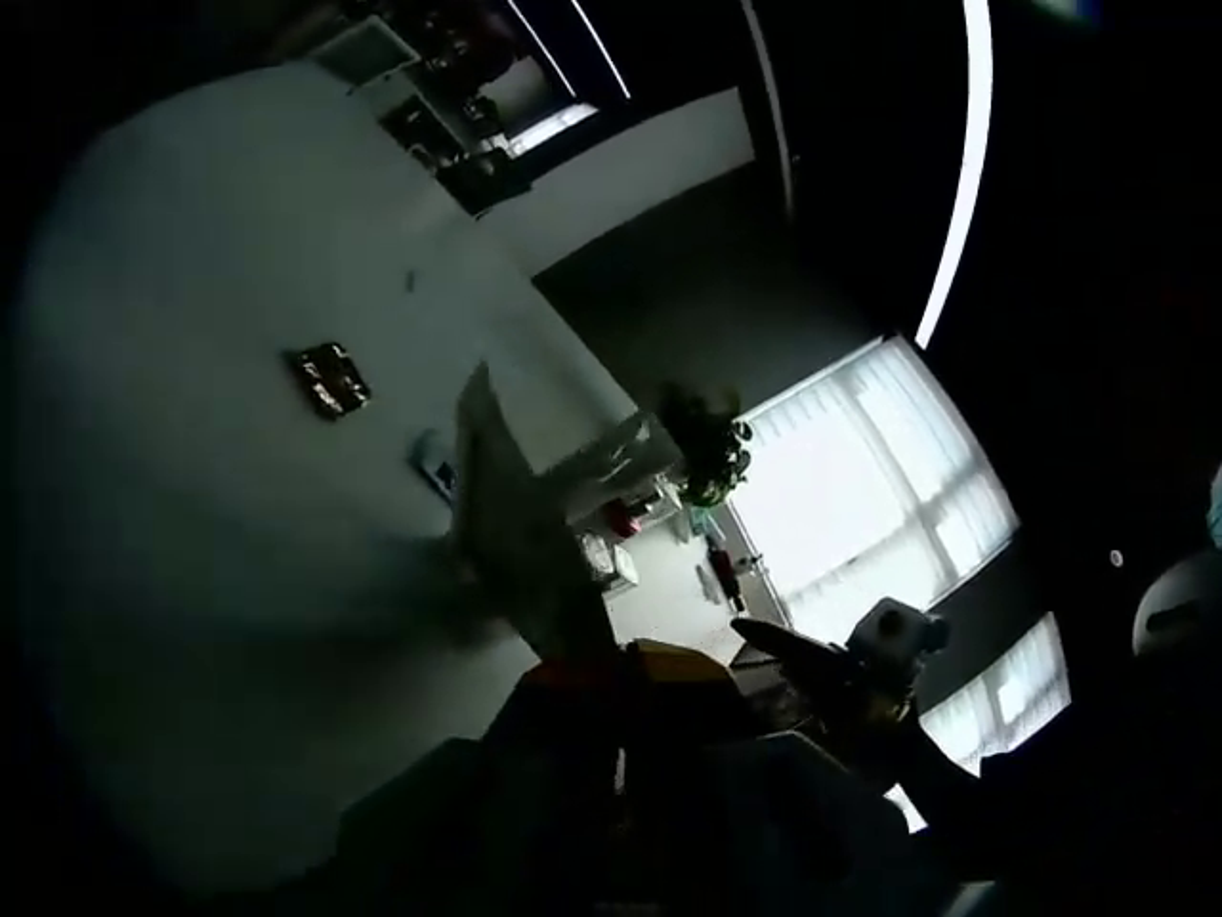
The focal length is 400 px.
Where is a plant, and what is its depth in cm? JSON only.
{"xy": [711, 438], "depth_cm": 110.9}
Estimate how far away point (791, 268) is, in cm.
277.8
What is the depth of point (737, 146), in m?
2.34
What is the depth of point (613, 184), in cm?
242.2
